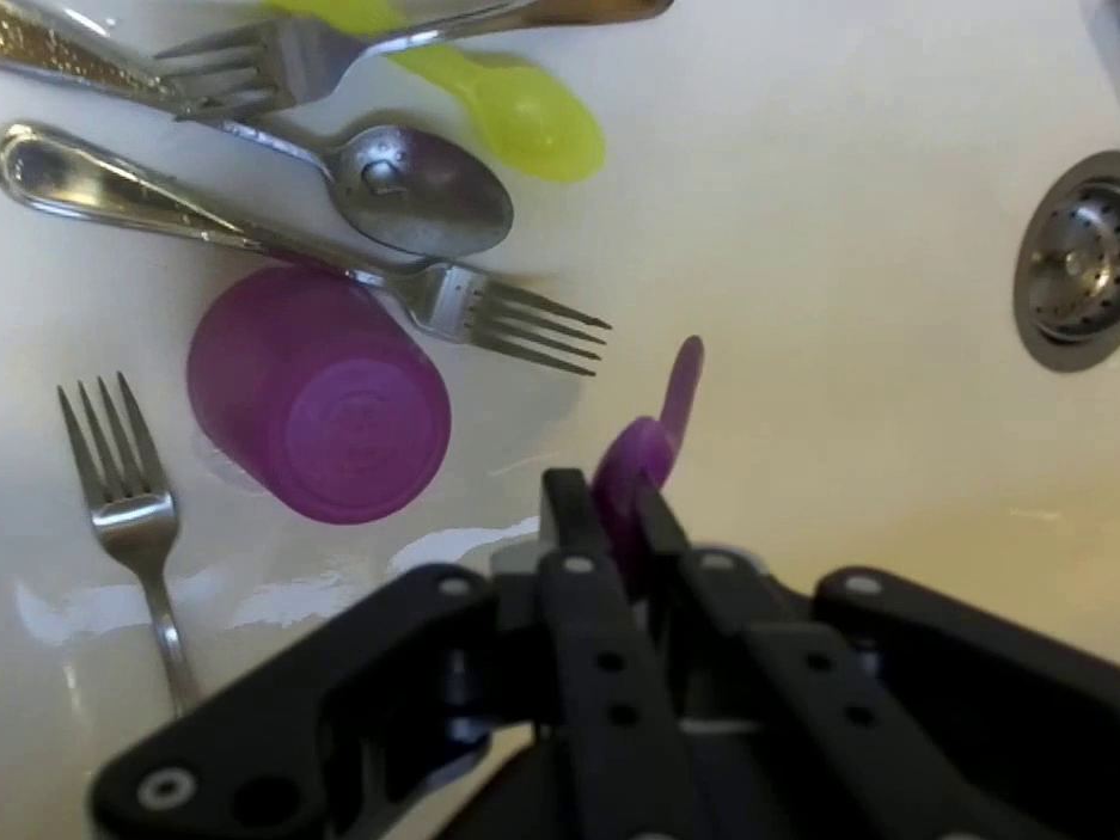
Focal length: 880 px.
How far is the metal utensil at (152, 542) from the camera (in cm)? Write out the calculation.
Physical span ≈ 2.3 cm
Edges: (109, 554), (177, 536)
Span in pixels = √((177 − 109)² + (554 − 536)²) = 70 px
Depth = focal length × physical span ÷ span in pixels = 880 × 2.3 ÷ 70 = 28.9 cm
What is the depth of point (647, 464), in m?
0.165
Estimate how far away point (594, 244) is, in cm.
34.8
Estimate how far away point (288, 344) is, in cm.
25.0
